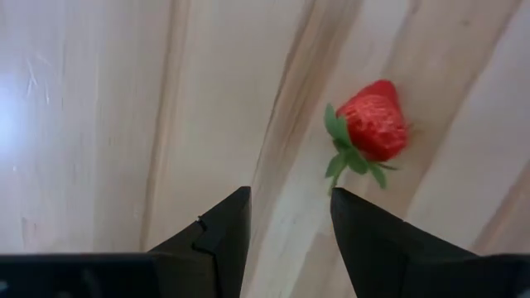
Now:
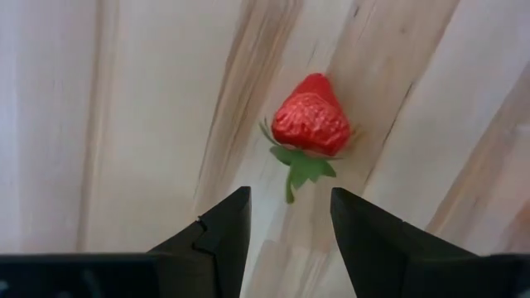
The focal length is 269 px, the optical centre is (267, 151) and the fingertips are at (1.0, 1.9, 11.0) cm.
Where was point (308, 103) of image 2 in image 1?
[377, 105]
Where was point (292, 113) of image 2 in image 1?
[361, 111]
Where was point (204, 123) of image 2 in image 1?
[262, 119]
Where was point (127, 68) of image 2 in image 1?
[194, 67]
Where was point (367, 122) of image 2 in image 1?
[423, 119]
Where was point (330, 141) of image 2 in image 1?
[392, 145]
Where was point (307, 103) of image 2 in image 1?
[377, 104]
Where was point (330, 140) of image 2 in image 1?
[392, 145]
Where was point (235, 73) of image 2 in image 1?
[294, 70]
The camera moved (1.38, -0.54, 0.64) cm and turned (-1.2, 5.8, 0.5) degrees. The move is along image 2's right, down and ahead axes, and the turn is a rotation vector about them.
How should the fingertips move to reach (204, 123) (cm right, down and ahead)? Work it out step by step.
In image 1: (262, 119)
Lens distortion: small
Without the rotation = (262, 119) rotated by (1.2, -5.8, -0.5) degrees = (234, 113)
Disparity in x = 234 - 204 = 30 px
Pixels from centre = 234 - 267 = -33 px
Depth = (focal length * move right - pixels from centre * move ahead) / disparity = (269 * 1.38 - (-33) * 0.64) / 30 = (371.22 - (-21.12)) / 30 = 392.34 / 30 = 13.1 cm
Right of the camera = (x - centre x) * depth / focal length = (204 - 267) * 13.1 / 269 = -3.1 cm
Down from the camera = (y - centre y) * depth / focal length = (123 - 151) * 13.1 / 269 = -1.4 cm
From the fingertips = (right, down, depth) - fingertips = (-3.1, -1.4, 13.1) - (1.0, 1.9, 11.0) = (-4.1, -3.3, 2.1) cm
Between the fingers? no
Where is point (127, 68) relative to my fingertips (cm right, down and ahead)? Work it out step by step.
In image 1: (194, 67)
Lens distortion: small
Without the rotation = (194, 67) rotated by (1.2, -5.8, -0.5) degrees = (162, 59)
Disparity in x = 162 - 127 = 35 px
Pixels from centre = 162 - 267 = -105 px
Depth = (focal length * move right - pixels from centre * move ahead) / disparity = (269 * 1.38 - (-105) * 0.64) / 35 = (371.22 - (-67.2)) / 35 = 438.42 / 35 = 12.5 cm
Right of the camera = (x - centre x) * depth / focal length = (127 - 267) * 12.5 / 269 = -6.5 cm
Down from the camera = (y - centre y) * depth / focal length = (68 - 151) * 12.5 / 269 = -3.9 cm
From the fingertips = (right, down, depth) - fingertips = (-6.5, -3.9, 12.5) - (1.0, 1.9, 11.0) = (-7.5, -5.8, 1.5) cm
Between the fingers? no
